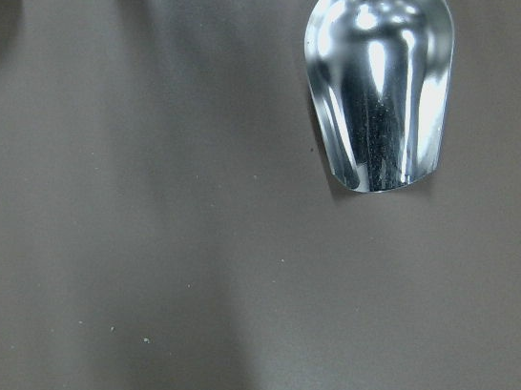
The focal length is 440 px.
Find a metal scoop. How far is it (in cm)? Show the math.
Pixel: (380, 34)
Edge pixels: (307, 69), (449, 69)
Apparent span = 449 - 307 = 142 px
Real span ≈ 9.1 cm
Distance from the camera = focal length × real span / apparent span = 440 × 9.1 / 142 = 28.2 cm
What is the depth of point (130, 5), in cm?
34.6
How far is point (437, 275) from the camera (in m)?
0.304
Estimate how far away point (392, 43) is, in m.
0.289
